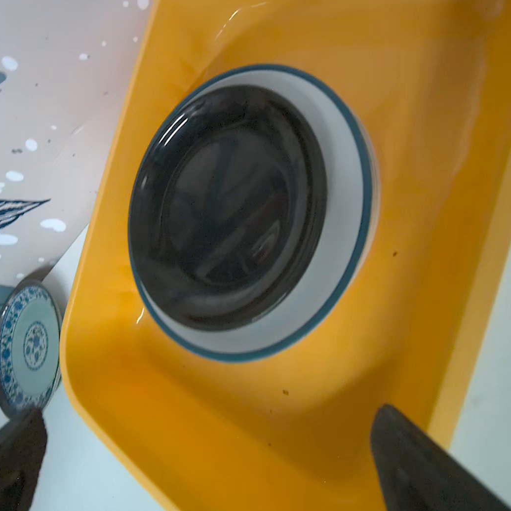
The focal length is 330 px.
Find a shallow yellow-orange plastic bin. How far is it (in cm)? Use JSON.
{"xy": [429, 28], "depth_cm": 21.3}
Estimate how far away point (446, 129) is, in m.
0.201
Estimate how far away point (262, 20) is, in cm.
28.1
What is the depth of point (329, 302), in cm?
17.2
